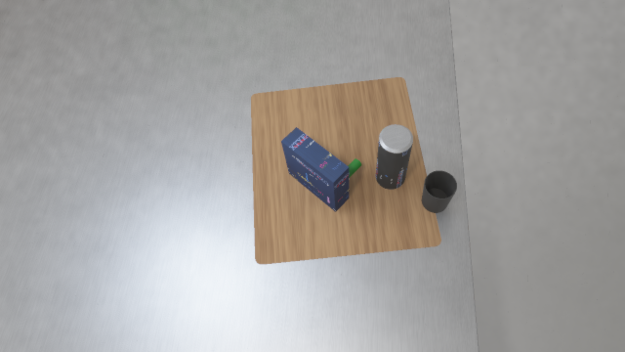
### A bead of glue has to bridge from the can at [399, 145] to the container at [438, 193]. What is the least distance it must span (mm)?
36

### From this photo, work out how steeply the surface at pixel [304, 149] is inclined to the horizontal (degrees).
0

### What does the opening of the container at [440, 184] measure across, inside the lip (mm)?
50

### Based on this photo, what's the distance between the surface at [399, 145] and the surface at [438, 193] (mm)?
150

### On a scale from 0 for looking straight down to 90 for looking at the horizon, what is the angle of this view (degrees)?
29

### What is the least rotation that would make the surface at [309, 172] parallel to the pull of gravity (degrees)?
0

